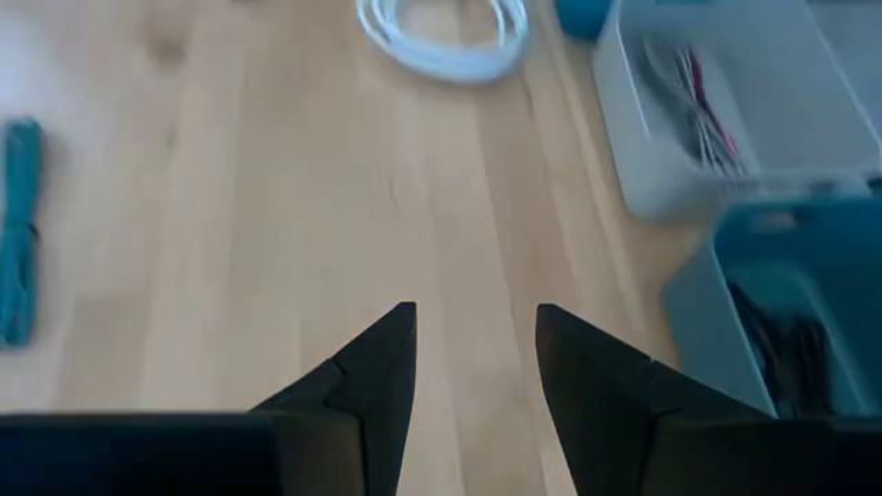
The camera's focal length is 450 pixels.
Question: In the gripper frame, what is the left/right and up/down move toward the grey bin at (731,102), in centimeters?
Answer: 24.7 cm right and 3.6 cm up

Question: How far am I from the teal bin at (786,303), measured at the fingertips, in centimeters?
Answer: 31.0 cm

Question: What's the forward offset of the grey bin at (731,102) from the fingertips along the tool axis, in centimeters?
Answer: 31.8 cm

